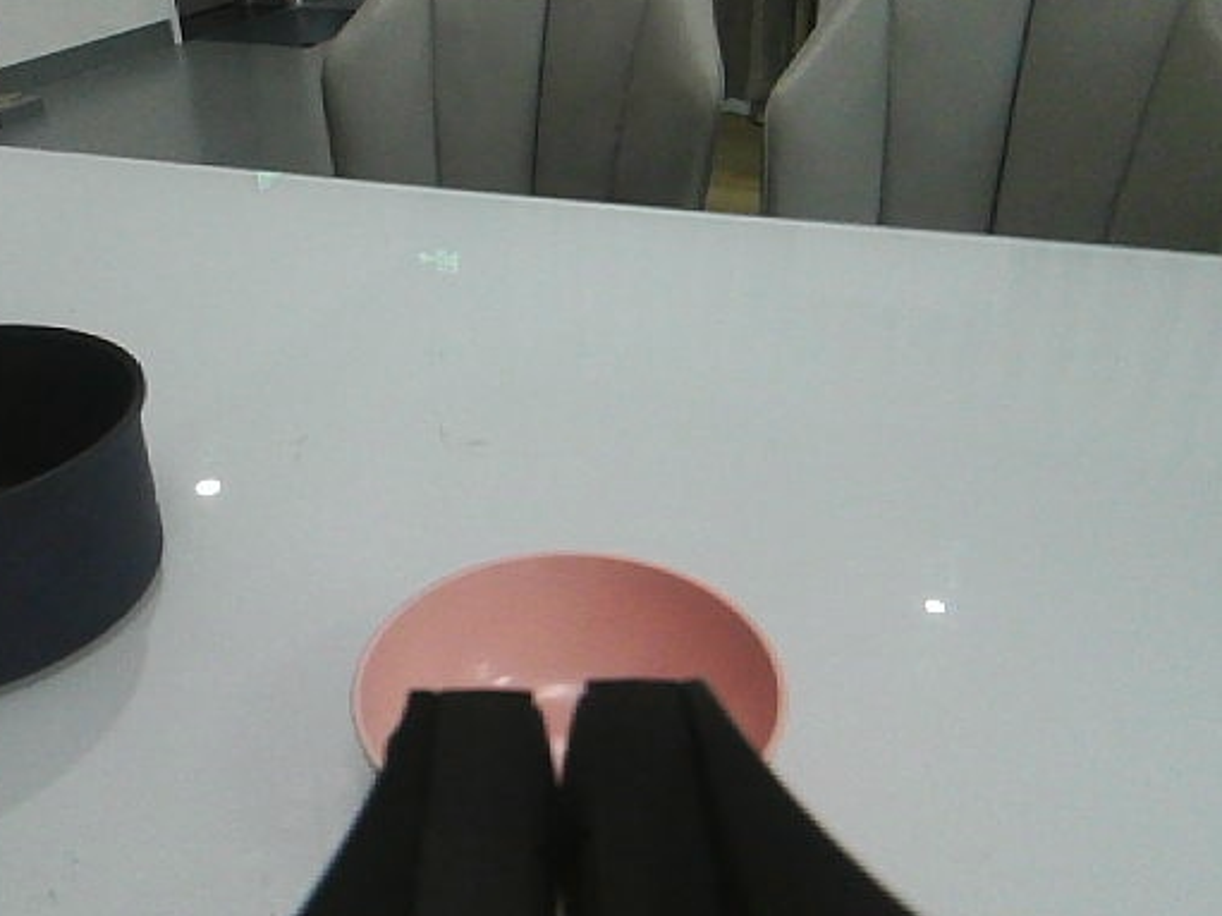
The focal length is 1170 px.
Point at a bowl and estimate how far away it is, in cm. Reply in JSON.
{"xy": [551, 623], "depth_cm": 42.3}
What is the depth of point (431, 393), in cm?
66.3
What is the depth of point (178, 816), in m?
0.40
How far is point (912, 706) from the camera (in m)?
0.44
